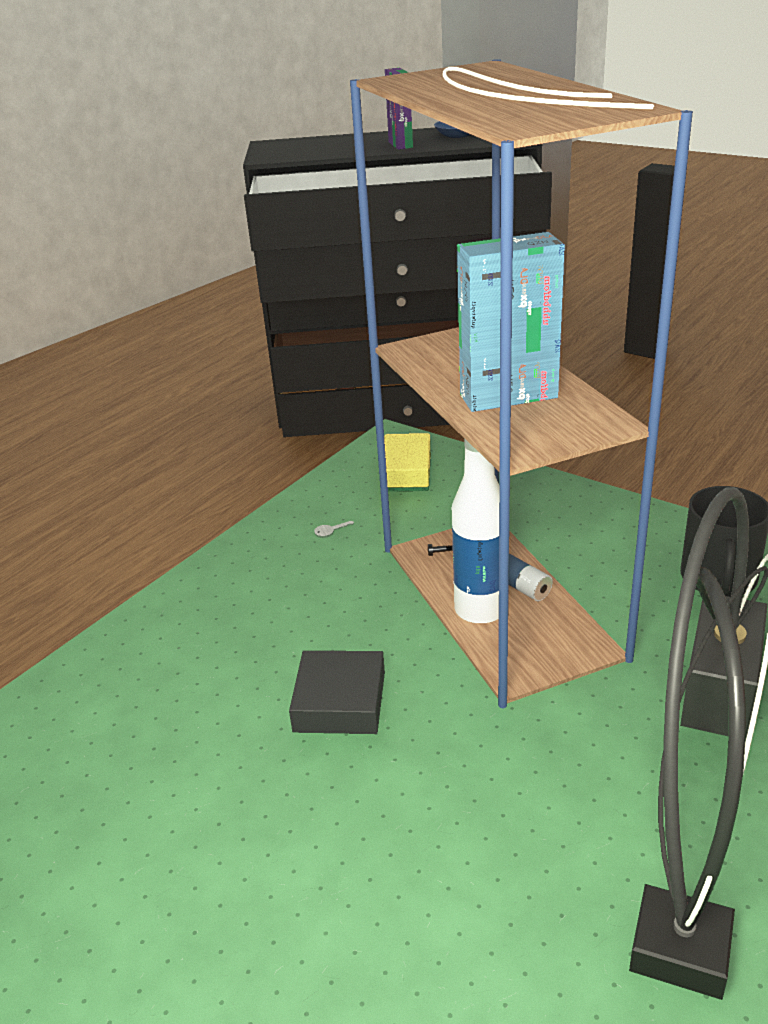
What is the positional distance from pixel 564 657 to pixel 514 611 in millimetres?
92

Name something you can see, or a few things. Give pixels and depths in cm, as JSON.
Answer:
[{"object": "box", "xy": [338, 692], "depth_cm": 97.9}, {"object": "key", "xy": [329, 530], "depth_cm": 127.1}]

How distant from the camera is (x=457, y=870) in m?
0.835

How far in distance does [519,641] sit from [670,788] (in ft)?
1.237

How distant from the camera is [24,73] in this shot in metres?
3.167

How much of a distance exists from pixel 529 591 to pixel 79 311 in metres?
2.940

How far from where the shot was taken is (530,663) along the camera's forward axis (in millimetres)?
1036

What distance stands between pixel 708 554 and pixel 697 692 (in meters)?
0.221

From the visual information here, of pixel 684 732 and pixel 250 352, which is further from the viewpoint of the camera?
pixel 250 352

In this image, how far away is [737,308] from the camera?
3.460m

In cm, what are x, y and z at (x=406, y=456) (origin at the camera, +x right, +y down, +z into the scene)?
(3.1, -7.7, 135.4)

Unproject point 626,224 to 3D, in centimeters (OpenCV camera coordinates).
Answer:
(107.7, -127.7, 430.9)

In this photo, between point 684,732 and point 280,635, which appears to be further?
point 280,635

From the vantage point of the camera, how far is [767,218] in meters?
4.260

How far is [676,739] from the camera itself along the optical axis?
69.3cm

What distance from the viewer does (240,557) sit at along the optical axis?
1.239m

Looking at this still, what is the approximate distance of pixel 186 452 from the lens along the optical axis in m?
2.833
